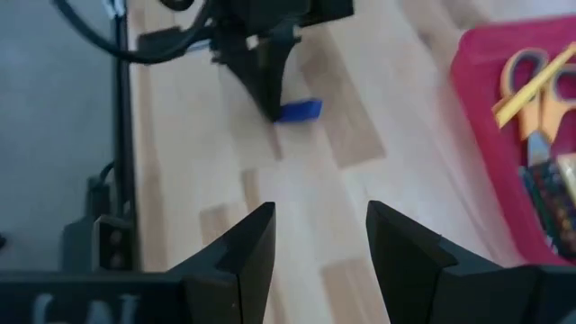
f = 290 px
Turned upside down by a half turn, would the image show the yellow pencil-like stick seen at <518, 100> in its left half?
Yes
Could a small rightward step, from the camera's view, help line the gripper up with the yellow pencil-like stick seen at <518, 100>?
Yes
